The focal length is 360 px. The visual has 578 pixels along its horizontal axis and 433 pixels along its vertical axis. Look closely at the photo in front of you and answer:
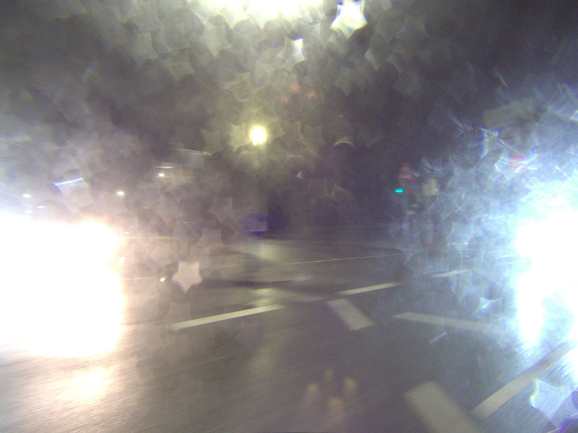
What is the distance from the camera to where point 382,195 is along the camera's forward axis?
39701 millimetres

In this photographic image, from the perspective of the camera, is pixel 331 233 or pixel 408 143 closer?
pixel 331 233

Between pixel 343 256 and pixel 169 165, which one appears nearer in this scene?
pixel 169 165

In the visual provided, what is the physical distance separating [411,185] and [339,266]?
56.7 feet

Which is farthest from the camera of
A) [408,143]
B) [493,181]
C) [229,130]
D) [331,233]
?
[408,143]

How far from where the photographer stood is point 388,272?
857 cm

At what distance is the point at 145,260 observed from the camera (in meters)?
12.3

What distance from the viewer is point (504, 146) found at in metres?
14.9

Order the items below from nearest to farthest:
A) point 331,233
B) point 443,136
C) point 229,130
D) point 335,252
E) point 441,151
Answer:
point 229,130 < point 335,252 < point 331,233 < point 443,136 < point 441,151

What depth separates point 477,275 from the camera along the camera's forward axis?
320 inches

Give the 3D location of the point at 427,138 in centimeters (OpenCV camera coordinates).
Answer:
(1474, -804, 3761)

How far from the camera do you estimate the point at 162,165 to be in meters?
10.6

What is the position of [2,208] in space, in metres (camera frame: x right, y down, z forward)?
(-56.43, -1.62, 72.32)

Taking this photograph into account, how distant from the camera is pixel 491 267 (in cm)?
927

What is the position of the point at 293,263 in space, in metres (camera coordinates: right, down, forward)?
(0.14, 1.30, 10.25)

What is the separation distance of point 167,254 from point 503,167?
13.5 metres

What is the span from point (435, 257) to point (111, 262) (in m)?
10.6

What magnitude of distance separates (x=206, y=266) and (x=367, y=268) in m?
4.38

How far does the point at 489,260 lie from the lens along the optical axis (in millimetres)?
10043

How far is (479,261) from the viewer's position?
10.1m

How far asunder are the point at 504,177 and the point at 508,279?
8.67 m

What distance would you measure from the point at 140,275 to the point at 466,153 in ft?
100

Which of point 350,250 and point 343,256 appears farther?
point 350,250
